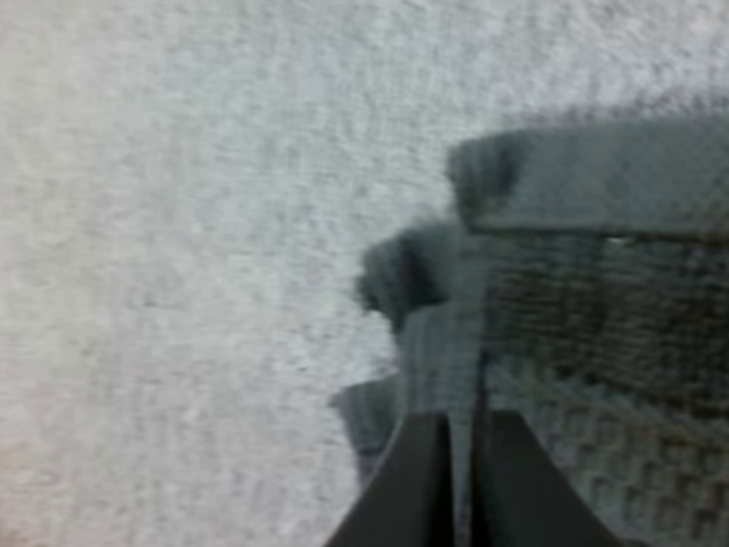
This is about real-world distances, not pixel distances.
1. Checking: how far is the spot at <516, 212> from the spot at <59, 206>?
Taking depth into account, the spot at <516, 212> and the spot at <59, 206> are 165 mm apart.
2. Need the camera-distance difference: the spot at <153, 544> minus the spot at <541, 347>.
The range offset of the spot at <153, 544> beyond the spot at <541, 347> is 97 mm.
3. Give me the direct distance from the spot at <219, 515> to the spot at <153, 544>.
From the spot at <219, 515> to the spot at <153, 544> it is 32 mm.
